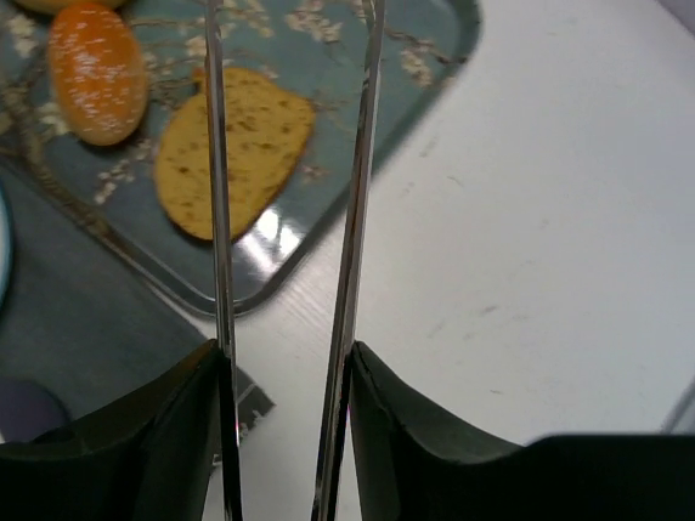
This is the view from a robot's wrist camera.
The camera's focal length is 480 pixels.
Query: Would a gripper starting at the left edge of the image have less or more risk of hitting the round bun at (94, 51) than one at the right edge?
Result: More.
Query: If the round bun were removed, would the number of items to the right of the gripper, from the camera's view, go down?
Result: No.
